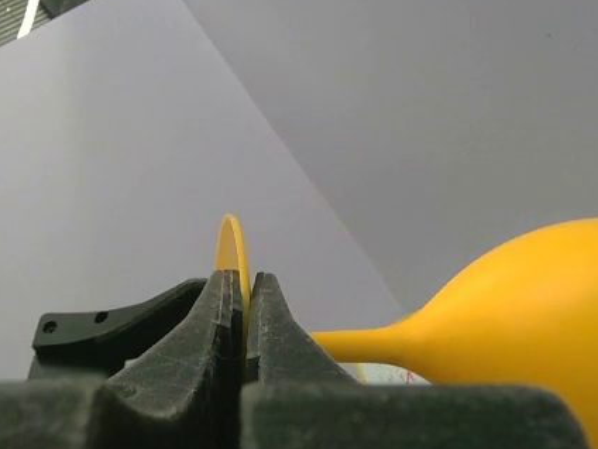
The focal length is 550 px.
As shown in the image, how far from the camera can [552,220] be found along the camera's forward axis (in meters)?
0.814

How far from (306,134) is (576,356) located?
915mm

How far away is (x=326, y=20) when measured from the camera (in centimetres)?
82.3

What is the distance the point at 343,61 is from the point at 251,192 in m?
0.310

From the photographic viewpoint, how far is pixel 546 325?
149mm

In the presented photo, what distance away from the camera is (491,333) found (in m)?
0.154

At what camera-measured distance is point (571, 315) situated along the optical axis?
0.148 m

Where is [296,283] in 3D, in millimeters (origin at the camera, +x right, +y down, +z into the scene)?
(-5, 112, 1068)

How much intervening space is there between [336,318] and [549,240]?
95.7 cm

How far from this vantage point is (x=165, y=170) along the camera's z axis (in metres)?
0.952

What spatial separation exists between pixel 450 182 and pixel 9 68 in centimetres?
71.7

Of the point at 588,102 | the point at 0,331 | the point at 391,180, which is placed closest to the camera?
the point at 588,102

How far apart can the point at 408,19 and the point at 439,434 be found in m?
0.769

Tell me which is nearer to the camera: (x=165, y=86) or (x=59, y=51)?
(x=59, y=51)

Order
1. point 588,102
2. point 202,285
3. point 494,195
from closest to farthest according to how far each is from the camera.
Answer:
point 202,285 → point 588,102 → point 494,195

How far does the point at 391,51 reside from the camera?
2.578 feet

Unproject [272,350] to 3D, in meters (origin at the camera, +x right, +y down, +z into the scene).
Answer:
(-0.004, 0.020, 0.089)

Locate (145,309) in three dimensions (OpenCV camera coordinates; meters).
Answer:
(-0.073, 0.041, 0.262)

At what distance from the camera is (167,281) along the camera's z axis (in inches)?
36.48

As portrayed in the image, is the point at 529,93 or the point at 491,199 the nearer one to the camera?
the point at 529,93

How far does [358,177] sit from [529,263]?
867 mm

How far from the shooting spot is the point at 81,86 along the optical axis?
0.890 m

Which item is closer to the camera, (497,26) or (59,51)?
(497,26)
